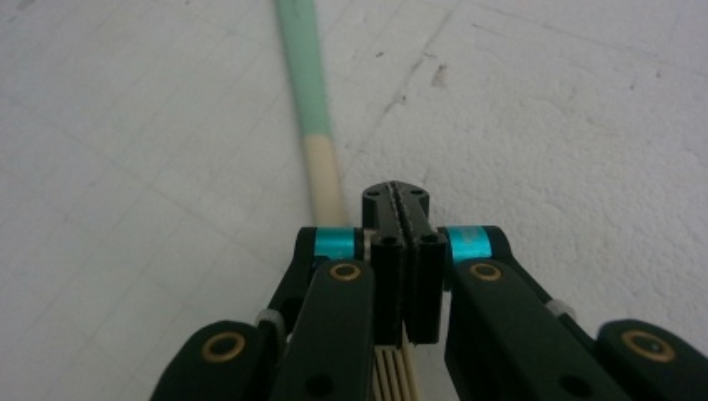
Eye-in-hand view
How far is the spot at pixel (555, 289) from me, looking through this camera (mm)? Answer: 103
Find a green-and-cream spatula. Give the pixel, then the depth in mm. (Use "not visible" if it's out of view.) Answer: (309, 126), 130 millimeters
